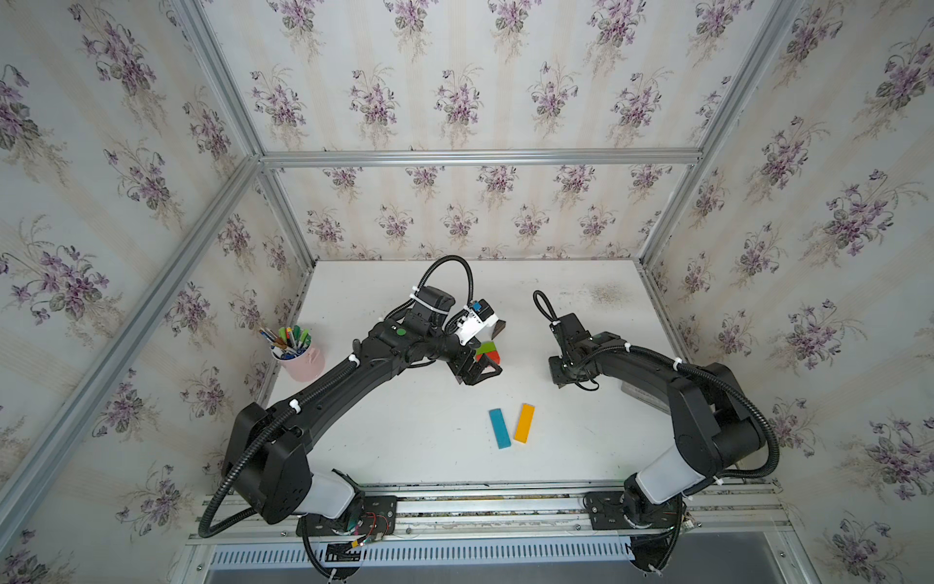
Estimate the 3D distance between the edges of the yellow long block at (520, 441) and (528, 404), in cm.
9.0
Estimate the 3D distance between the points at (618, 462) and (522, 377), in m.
0.291
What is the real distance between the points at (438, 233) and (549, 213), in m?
0.370
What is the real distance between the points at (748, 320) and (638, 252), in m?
0.460
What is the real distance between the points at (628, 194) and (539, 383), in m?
0.634
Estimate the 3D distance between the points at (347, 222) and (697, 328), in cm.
111.3
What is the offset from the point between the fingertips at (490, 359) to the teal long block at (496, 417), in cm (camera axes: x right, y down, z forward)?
2.2, 16.1, 11.0
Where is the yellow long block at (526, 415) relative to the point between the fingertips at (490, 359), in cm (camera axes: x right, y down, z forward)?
9.7, 16.2, 12.4
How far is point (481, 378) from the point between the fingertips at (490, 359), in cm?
7.8
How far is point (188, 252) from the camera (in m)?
0.696
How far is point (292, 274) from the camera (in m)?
1.161
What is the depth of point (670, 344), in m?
1.035
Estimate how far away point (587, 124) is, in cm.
93.1
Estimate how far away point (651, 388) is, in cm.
55.2
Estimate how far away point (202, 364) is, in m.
0.779
